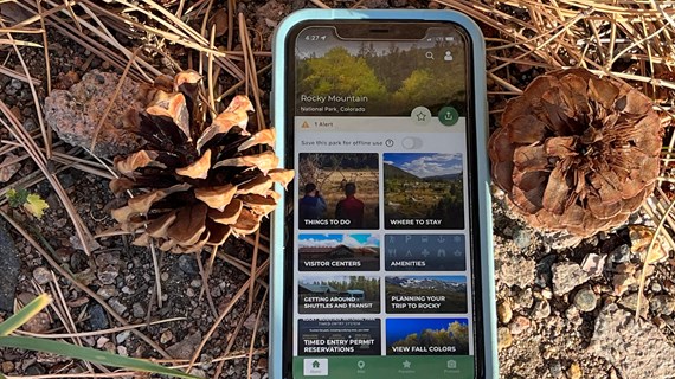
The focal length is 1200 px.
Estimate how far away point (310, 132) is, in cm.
47.0
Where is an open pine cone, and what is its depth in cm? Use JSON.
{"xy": [195, 171], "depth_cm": 41.3}
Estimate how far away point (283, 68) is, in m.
0.472
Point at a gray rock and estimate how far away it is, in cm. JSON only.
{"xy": [636, 347], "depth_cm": 47.8}
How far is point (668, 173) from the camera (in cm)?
49.0
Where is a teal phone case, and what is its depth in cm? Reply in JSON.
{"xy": [280, 241], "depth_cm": 46.3}
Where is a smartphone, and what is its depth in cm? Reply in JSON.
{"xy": [383, 219], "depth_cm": 46.9}
